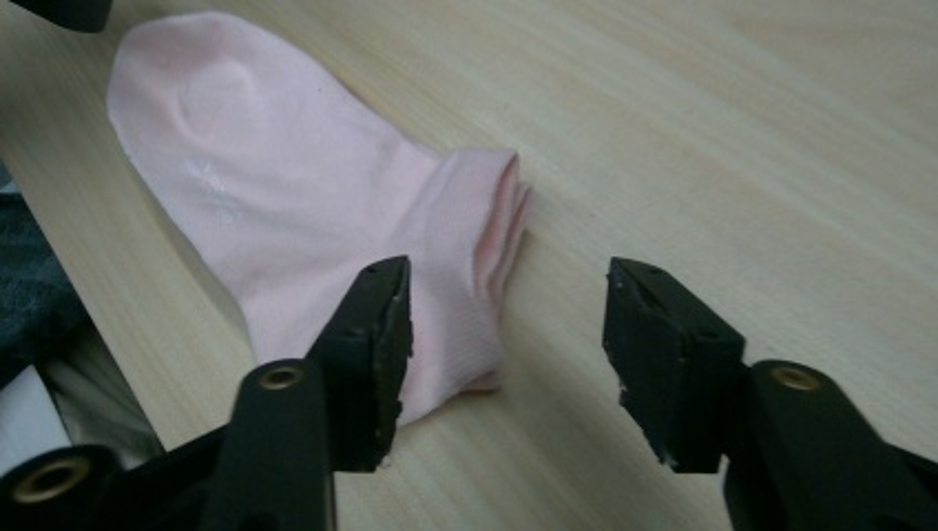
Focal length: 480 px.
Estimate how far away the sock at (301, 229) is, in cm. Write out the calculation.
Real span ≈ 9.2 cm
Endpoints: (250, 336), (362, 105)
Span in the image = sqrt((362 - 250)^2 + (336 - 105)^2) = 257 px
Depth = focal length * real span / span in the image = 480 * 9.2 / 257 = 17.2 cm
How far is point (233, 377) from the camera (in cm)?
15.9
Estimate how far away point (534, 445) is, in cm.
13.5
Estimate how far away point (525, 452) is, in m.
0.13
